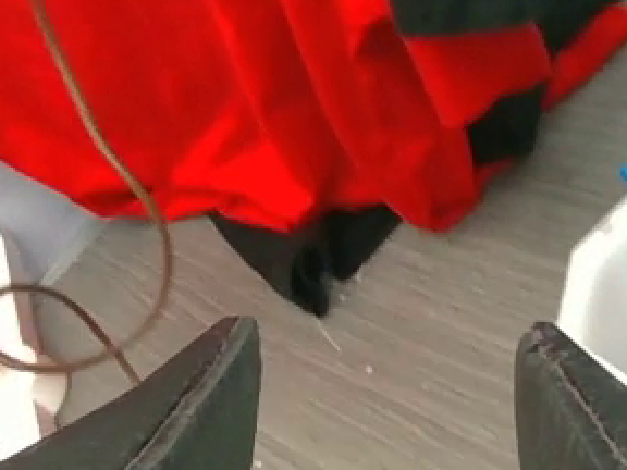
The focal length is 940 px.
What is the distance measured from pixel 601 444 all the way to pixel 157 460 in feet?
0.141

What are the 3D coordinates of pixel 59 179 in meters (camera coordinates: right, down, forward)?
(-0.165, -0.037, 0.637)

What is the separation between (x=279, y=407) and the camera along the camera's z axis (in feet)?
1.641

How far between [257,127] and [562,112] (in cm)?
17.4

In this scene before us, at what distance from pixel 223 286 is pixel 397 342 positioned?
0.145m

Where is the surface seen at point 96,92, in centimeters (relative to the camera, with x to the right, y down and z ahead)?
(-12.5, -8.3, 56.2)

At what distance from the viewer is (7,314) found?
65.6 centimetres

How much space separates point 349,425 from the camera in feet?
1.535

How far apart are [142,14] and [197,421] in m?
0.412

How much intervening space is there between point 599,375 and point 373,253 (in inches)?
16.62

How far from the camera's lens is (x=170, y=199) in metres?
0.640

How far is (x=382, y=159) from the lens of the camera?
0.456 m

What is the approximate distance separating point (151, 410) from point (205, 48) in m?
0.410

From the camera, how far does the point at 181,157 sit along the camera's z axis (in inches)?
23.69

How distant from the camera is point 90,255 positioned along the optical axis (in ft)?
2.261

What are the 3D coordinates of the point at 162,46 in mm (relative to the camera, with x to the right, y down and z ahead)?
(-79, -100, 508)

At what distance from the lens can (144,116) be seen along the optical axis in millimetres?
575

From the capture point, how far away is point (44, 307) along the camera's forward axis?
0.675 meters
